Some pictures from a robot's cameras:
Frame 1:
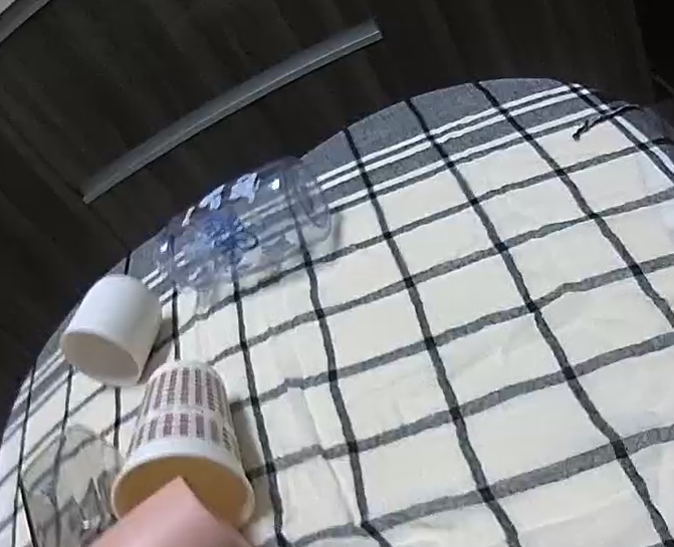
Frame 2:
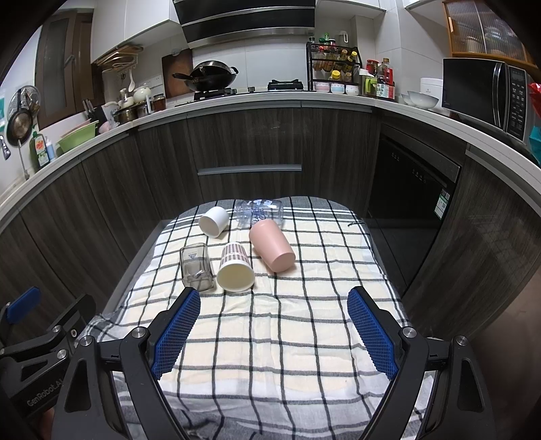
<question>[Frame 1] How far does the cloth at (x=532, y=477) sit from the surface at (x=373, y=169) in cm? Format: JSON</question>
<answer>{"answer_cm": 30.5}</answer>
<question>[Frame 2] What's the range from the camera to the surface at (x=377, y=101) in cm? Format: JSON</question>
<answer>{"answer_cm": 76.5}</answer>
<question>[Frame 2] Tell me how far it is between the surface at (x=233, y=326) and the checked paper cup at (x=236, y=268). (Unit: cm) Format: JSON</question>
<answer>{"answer_cm": 10.7}</answer>
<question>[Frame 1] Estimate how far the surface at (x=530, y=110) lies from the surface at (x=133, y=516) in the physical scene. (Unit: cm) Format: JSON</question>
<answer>{"answer_cm": 39.1}</answer>
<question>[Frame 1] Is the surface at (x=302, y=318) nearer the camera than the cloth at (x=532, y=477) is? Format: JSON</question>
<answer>{"answer": false}</answer>
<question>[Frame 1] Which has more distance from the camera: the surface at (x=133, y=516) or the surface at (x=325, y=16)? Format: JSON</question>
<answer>{"answer": "surface at (x=325, y=16)"}</answer>
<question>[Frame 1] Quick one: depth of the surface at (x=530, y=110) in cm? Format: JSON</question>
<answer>{"answer_cm": 45.4}</answer>
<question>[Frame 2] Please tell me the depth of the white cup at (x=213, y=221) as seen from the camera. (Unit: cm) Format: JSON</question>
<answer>{"answer_cm": 51.1}</answer>
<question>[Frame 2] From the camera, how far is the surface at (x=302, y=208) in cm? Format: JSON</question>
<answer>{"answer_cm": 63.7}</answer>
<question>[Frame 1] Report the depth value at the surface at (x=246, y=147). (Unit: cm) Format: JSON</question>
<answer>{"answer_cm": 105.6}</answer>
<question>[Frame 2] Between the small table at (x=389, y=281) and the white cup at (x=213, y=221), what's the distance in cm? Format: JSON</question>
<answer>{"answer_cm": 44.1}</answer>
